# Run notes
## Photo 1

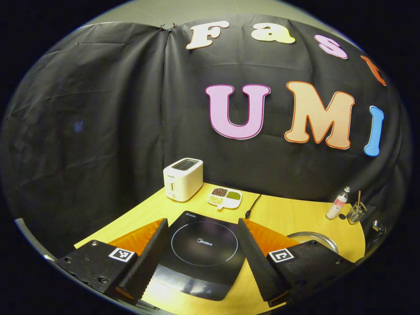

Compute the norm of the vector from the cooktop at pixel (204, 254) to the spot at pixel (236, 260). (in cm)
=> 8.9
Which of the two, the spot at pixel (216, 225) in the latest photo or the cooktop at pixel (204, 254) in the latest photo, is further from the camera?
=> spot at pixel (216, 225) in the latest photo
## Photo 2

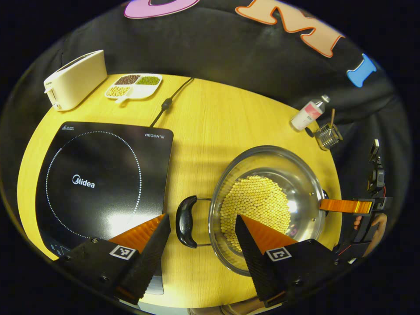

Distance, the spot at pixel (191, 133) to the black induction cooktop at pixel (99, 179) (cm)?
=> 21.0
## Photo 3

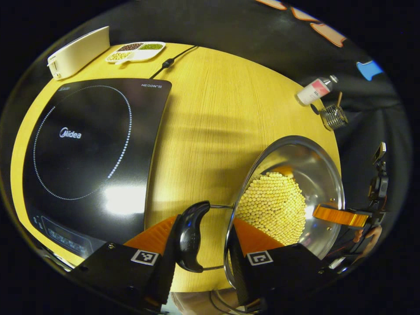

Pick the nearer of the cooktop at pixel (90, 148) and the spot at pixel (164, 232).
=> spot at pixel (164, 232)
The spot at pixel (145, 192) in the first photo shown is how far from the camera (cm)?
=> 75.1
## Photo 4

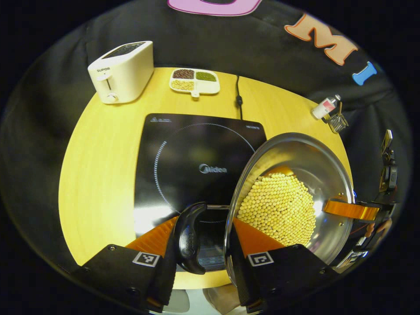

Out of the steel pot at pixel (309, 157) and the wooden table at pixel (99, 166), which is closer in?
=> steel pot
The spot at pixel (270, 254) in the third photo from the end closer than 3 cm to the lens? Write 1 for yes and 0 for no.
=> 0
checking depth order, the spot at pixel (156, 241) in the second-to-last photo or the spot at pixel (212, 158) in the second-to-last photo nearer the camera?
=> spot at pixel (156, 241) in the second-to-last photo
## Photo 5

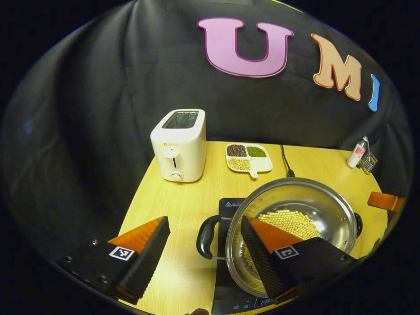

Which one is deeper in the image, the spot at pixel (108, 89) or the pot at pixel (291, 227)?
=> spot at pixel (108, 89)
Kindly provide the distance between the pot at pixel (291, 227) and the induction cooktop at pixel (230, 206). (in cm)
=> 13.4
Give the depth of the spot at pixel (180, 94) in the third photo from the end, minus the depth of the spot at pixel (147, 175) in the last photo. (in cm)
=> -13.6
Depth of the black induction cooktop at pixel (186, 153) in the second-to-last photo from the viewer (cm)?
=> 24.2
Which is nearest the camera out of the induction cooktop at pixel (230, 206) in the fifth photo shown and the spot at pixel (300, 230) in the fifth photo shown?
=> spot at pixel (300, 230) in the fifth photo shown
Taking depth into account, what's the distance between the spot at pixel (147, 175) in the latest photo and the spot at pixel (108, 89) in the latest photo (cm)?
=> 34.0
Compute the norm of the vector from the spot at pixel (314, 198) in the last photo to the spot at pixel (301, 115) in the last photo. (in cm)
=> 38.8
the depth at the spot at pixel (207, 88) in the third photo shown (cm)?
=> 26.8
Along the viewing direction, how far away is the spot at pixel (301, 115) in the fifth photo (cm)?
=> 43.1
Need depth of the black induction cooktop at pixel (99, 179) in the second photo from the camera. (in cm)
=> 15.6
